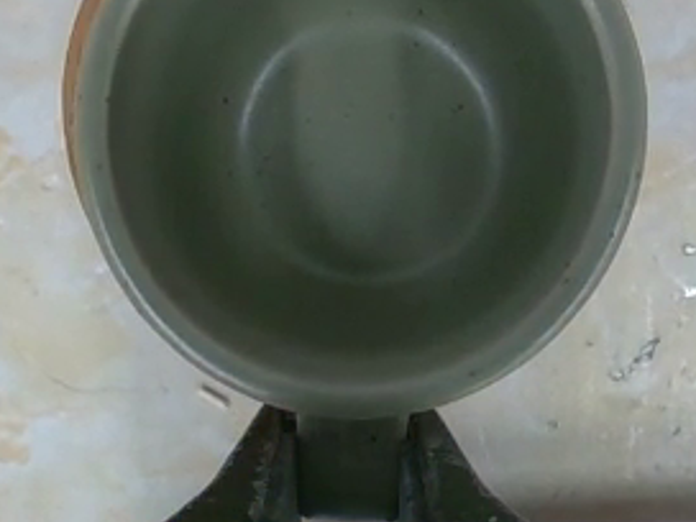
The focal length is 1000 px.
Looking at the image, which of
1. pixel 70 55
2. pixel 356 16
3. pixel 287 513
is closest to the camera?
pixel 287 513

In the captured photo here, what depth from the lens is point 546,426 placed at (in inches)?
7.12

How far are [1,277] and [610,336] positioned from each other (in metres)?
0.109

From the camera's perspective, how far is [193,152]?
0.129 metres

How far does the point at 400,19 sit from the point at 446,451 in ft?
0.184

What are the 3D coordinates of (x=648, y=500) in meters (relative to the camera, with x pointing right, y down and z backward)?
(0.055, 0.044, -0.183)

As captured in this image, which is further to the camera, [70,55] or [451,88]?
[70,55]

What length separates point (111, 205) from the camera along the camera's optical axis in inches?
4.61

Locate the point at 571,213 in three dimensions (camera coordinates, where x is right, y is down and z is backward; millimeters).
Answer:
(26, -6, -118)

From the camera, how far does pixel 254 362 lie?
117mm

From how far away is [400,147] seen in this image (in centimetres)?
13.5

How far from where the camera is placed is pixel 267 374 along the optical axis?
11.7cm

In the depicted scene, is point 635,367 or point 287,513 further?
point 635,367

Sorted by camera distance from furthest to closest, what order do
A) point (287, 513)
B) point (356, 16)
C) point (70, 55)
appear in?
point (70, 55) → point (356, 16) → point (287, 513)

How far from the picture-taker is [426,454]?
0.402 feet

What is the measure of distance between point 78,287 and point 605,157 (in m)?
0.099

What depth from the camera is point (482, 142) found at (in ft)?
0.437

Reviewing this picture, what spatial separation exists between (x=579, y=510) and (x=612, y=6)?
0.332 ft

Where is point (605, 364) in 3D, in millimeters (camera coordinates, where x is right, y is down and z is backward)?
(47, 19, -181)

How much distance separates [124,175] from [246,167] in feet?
0.069

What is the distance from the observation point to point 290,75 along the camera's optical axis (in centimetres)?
13.5

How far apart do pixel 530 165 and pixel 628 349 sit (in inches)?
2.63

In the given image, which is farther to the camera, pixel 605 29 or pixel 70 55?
pixel 70 55
